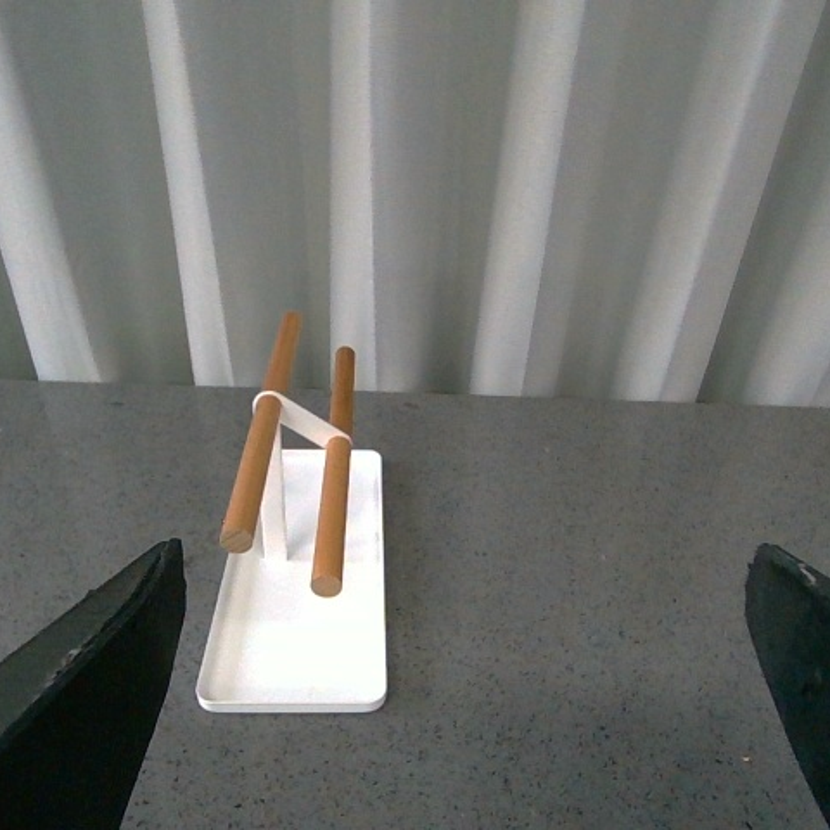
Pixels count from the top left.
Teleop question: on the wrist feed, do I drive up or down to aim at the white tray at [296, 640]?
down
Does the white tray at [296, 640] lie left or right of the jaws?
left
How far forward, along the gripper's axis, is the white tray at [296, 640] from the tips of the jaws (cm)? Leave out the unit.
22.5
